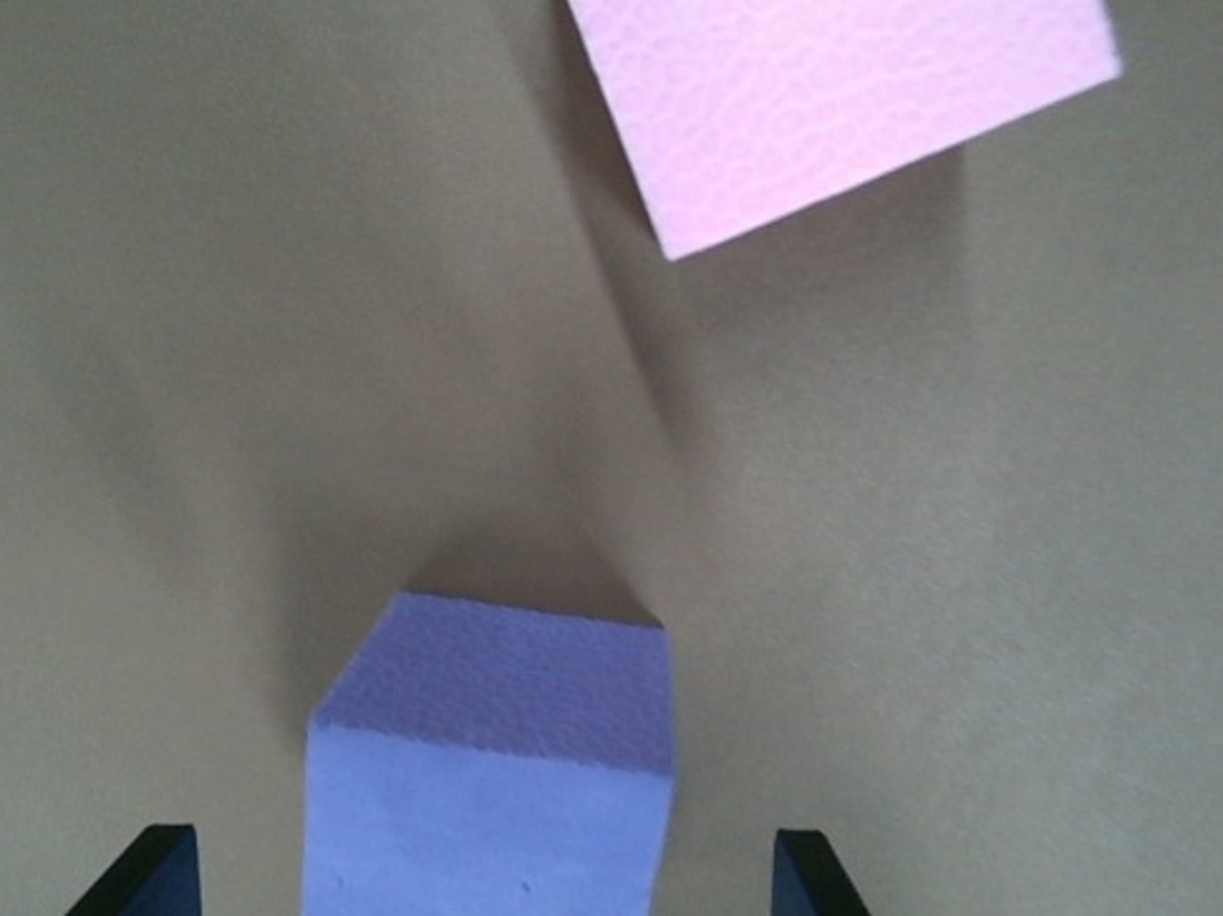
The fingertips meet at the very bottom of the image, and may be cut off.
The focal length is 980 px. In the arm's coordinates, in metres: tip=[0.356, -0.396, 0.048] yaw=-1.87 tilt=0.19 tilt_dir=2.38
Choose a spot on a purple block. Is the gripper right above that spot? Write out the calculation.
Purple block: at (492, 743)
Where the gripper would land: (486, 885)
Offset right in the image ≈ 0.003 m
Offset up in the image ≈ 0.028 m
Image right, in the arm's axes = (cos(yaw), sin(yaw)) = (cos(-1.87), sin(-1.87)) = (-0.295, -0.956)
Image up, in the arm's axes = (-sin(yaw), cos(yaw)) = (0.956, -0.295)
Move = offset right × image right + offset up × image up = 0.003 × (-0.295, -0.956) + 0.028 × (0.956, -0.295) = (0.026, -0.011) m
Goal = tip + move = (0.356, -0.396) + (0.026, -0.011) = (0.382, -0.407) m
Length of the move = √(0.026² + (-0.011)²) = 0.028 m
Lined up (within 0.02 m)? 0.028 ≥ 0.02, so no
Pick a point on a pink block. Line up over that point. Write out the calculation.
Pink block: at (788, 49)
Where the gripper would land: (486, 885)
Offset right in the image ≈ 0.044 m
Offset up in the image ≈ 0.126 m
Image right, in the arm's axes = (cos(yaw), sin(yaw)) = (cos(-1.87), sin(-1.87)) = (-0.295, -0.956)
Image up, in the arm's axes = (-sin(yaw), cos(yaw)) = (0.956, -0.295)
Move = offset right × image right + offset up × image up = 0.044 × (-0.295, -0.956) + 0.126 × (0.956, -0.295) = (0.107, -0.079) m
Goal = tip + move = (0.356, -0.396) + (0.107, -0.079) = (0.463, -0.475) m
Length of the move = √(0.107² + (-0.079)²) = 0.133 m
Lined up to begin with (within 0.02 m)? 0.133 ≥ 0.02, so no
